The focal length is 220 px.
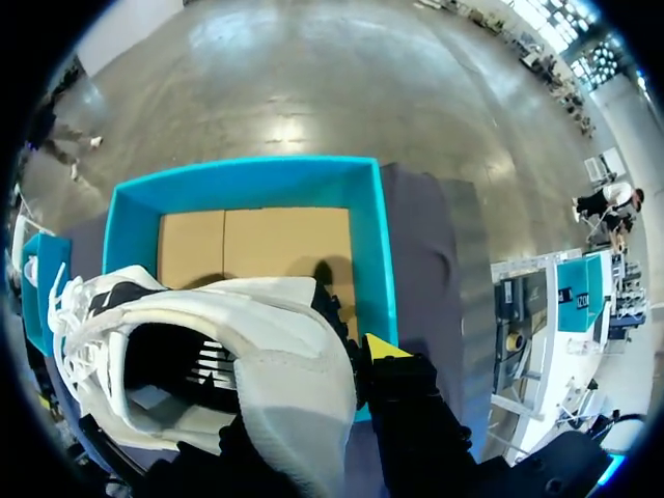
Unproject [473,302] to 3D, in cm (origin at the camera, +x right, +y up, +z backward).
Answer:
(27.1, -10.1, -40.3)

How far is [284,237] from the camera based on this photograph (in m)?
0.33

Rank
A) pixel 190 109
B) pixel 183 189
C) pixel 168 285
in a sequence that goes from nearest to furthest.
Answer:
pixel 183 189, pixel 168 285, pixel 190 109

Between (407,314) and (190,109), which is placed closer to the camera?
(407,314)

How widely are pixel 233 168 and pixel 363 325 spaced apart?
0.27 metres

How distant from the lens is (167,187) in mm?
206

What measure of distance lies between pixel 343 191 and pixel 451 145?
1748mm

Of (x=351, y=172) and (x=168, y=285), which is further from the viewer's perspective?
(x=168, y=285)

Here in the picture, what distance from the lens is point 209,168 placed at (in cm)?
19.7

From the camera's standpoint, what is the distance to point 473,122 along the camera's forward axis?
1689mm

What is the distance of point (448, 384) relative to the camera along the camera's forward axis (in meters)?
0.36

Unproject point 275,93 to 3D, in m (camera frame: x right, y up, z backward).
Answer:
(-0.540, 1.224, -1.262)

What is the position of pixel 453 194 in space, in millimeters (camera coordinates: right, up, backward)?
(238, 134, -431)

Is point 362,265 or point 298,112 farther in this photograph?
point 298,112

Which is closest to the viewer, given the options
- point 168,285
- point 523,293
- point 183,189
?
point 183,189

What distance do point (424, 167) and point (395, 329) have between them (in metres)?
1.50

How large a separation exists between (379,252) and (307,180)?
12.8cm

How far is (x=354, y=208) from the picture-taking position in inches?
12.57

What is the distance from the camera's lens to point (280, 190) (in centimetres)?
28.1

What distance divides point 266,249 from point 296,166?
151 mm

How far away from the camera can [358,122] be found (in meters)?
1.37

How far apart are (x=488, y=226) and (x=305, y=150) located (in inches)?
59.05

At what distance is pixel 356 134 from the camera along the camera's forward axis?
1347 mm
